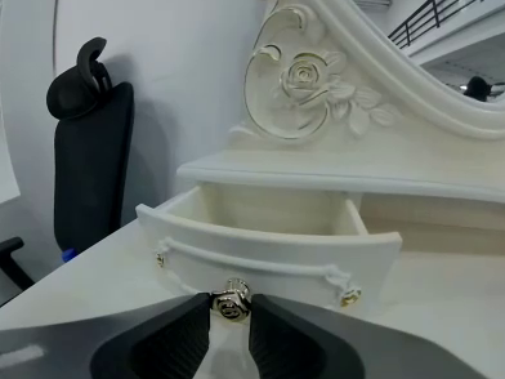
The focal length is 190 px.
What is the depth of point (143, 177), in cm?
51.5
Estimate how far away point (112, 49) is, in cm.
41.7
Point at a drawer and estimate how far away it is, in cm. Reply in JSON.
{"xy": [304, 246], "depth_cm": 9.5}
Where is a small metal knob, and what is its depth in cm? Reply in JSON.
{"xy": [232, 303], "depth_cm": 8.9}
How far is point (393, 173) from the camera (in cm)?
14.9
